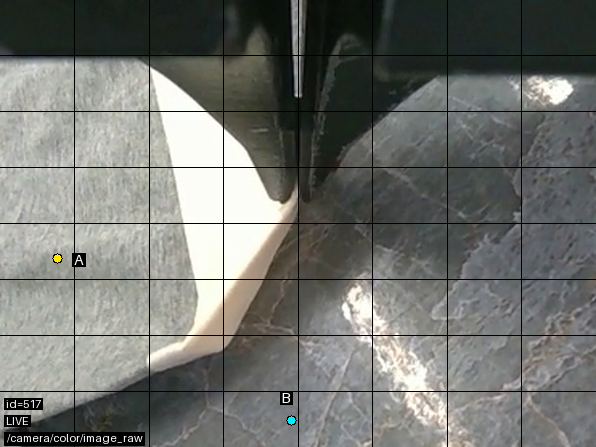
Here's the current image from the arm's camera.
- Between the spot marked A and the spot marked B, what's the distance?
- Looks like 10.0cm.
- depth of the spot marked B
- Somewhere near 13.9cm.
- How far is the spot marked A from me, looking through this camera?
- Around 19.7cm.
